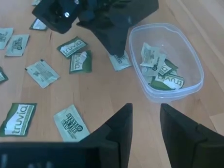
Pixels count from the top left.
To line the hand up with the bin seen at [189, 57], how far left or right, and how far up or down? Roughly is fine. Say it as you would aloud.
Answer: Right: nine centimetres, up: one centimetre.
Is the gripper going to be short of the bin seen at [189, 57] even after moving 40 centimetres in the direction it points?
Answer: No.
